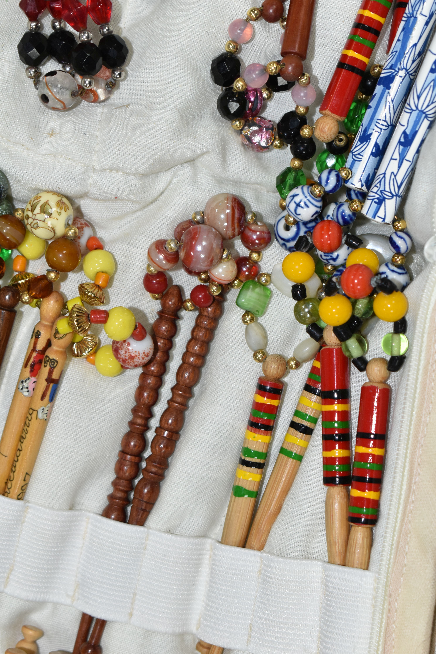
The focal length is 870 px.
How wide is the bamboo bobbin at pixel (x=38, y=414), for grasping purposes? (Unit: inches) About 0.3 in.
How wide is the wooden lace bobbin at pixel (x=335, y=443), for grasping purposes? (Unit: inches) About 0.3 in.
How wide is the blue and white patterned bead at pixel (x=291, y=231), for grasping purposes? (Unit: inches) About 0.5 in.
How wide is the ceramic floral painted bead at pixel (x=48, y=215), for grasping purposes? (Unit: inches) About 0.6 in.
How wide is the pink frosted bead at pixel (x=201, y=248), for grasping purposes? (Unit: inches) About 0.6 in.
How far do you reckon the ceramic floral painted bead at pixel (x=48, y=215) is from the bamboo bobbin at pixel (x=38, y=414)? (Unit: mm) Best guess: 67 mm.
